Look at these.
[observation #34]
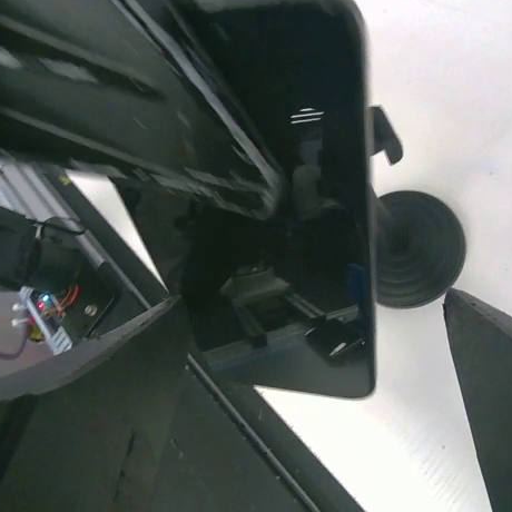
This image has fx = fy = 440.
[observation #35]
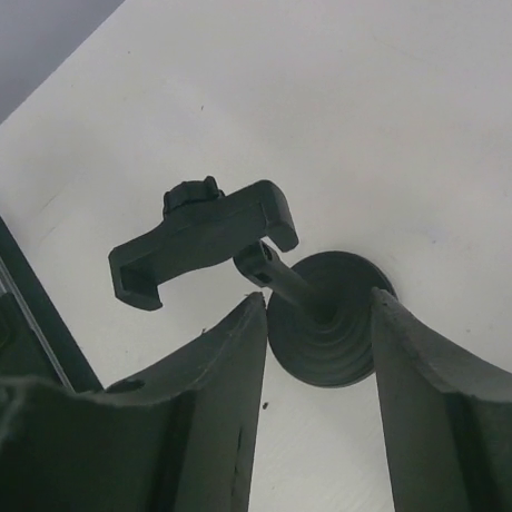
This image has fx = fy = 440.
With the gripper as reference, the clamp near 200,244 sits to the left.
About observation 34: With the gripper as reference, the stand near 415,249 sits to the right.
